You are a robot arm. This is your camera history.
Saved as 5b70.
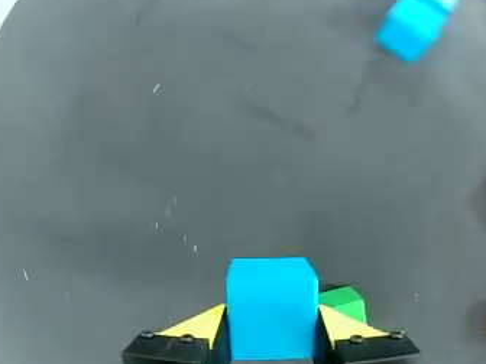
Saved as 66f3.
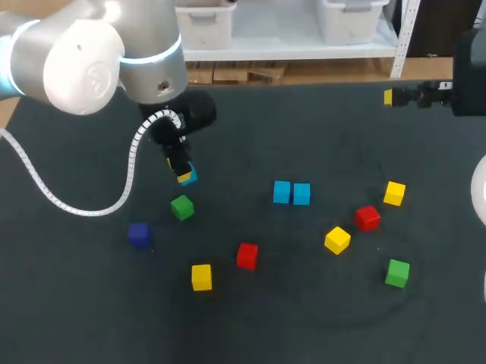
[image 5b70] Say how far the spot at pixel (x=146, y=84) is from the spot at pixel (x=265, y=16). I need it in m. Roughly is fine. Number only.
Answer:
0.09
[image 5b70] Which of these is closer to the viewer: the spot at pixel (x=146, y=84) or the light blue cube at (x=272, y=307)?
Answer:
light blue cube at (x=272, y=307)
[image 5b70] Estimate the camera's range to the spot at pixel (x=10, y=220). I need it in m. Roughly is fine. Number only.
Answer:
0.19
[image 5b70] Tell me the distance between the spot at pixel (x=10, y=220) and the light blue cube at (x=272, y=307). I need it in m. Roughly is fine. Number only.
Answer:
0.22
